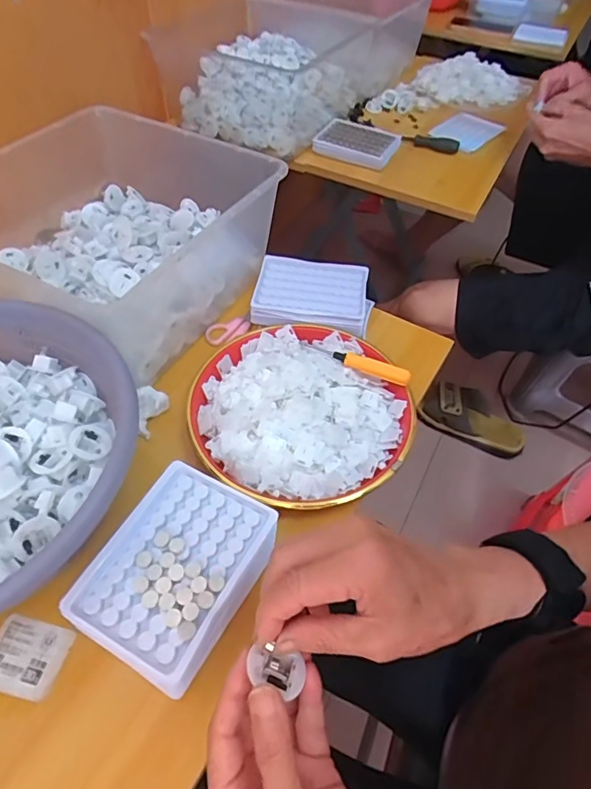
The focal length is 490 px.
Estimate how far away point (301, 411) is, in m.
0.477
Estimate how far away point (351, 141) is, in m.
0.860
